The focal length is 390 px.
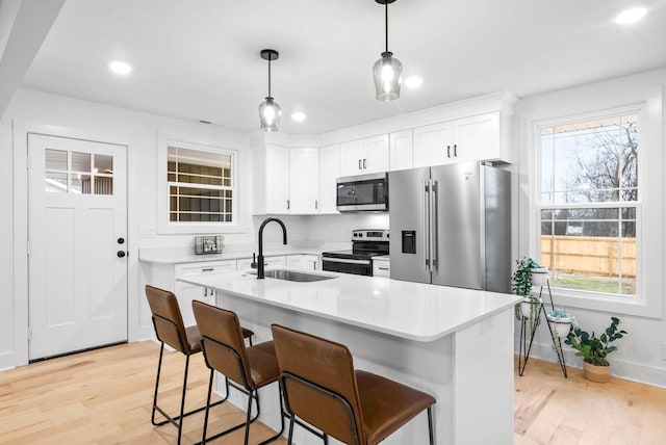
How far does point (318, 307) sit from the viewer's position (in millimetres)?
1664

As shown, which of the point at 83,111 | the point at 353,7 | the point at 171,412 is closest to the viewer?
the point at 353,7

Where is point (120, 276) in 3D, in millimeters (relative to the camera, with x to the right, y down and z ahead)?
(-2204, 555, 4020)

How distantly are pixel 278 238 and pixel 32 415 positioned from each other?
3382 millimetres

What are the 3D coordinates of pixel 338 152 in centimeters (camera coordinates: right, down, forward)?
(7, -90, 498)

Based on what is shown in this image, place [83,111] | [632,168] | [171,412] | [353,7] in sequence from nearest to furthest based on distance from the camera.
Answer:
[353,7] < [171,412] < [632,168] < [83,111]

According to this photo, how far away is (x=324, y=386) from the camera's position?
4.19 feet

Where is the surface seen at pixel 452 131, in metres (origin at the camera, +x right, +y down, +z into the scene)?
(1.17, -0.90, 3.82)

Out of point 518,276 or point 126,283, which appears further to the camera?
point 126,283

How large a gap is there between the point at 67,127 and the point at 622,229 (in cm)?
505

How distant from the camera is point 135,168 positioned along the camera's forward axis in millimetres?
4137

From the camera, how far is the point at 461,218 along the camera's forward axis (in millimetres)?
3393

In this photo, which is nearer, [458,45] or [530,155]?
[458,45]

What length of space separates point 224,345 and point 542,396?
7.74 feet

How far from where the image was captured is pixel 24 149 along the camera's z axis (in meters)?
3.45

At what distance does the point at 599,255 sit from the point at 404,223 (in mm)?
1694

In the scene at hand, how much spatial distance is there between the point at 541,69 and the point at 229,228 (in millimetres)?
3737

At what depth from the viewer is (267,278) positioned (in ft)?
8.30

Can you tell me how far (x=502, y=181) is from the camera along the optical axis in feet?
11.8

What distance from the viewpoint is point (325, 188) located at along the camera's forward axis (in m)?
5.16

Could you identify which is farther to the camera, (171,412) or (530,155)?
(530,155)

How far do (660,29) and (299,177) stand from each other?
3.79 metres

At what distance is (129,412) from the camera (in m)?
2.59
